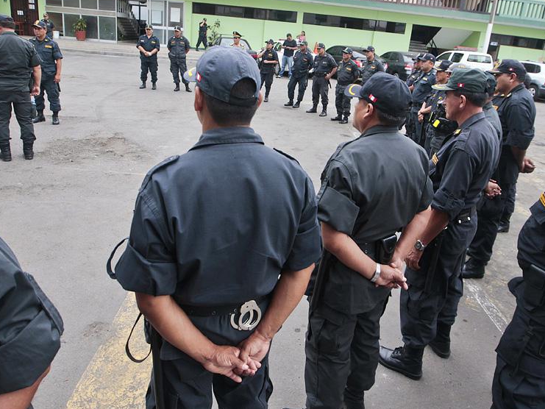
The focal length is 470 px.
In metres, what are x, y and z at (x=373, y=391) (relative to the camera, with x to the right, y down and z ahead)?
(0.64, 1.19, 2.94)

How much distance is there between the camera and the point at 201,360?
5.35 feet

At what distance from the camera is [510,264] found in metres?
4.88

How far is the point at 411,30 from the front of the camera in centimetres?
2661

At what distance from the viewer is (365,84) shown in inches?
95.6

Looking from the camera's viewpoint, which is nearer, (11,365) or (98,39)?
(11,365)

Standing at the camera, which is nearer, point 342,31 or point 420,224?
point 420,224

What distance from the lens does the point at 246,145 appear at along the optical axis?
1.60 metres

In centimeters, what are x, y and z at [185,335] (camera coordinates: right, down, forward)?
(-29, 45, 161)

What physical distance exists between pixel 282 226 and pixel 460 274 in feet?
6.68

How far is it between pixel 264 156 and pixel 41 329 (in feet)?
2.78

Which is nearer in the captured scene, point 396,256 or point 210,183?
point 210,183

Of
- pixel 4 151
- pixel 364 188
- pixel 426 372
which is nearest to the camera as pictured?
pixel 364 188

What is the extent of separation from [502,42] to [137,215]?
30.1 m

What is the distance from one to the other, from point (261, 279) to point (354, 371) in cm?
121

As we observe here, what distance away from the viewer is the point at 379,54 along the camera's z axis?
85.3ft

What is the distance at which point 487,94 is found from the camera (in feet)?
10.5

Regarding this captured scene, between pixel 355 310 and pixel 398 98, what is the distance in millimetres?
1052

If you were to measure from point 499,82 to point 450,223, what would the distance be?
2544 millimetres

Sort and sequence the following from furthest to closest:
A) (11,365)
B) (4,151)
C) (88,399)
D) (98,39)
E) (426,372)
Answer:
(98,39)
(4,151)
(426,372)
(88,399)
(11,365)

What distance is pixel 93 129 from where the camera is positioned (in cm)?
836

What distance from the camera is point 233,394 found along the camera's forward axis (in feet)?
6.10

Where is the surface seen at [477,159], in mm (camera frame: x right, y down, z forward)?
(1292, -283, 2914)
